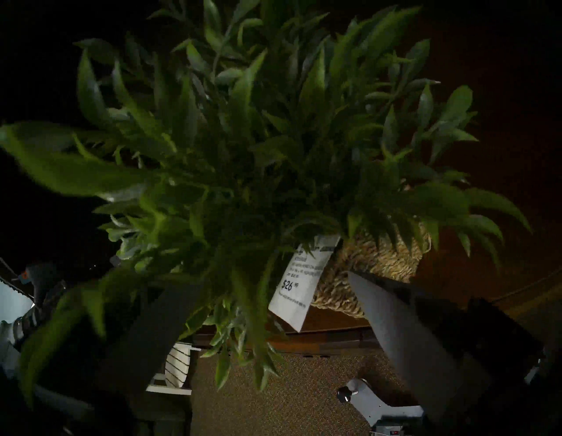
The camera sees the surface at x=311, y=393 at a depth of 36in.
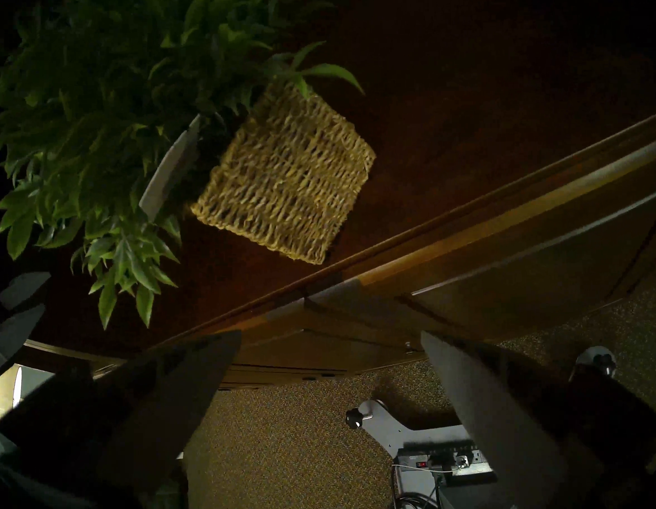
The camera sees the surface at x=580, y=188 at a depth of 6in.
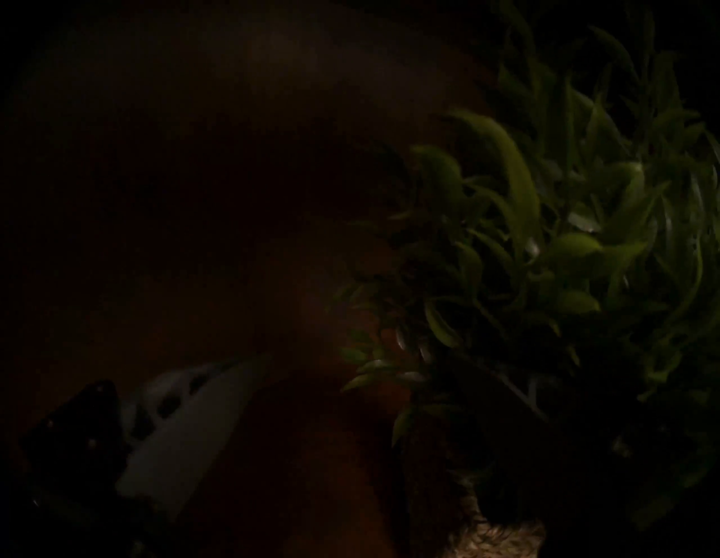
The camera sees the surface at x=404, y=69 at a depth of 7in.
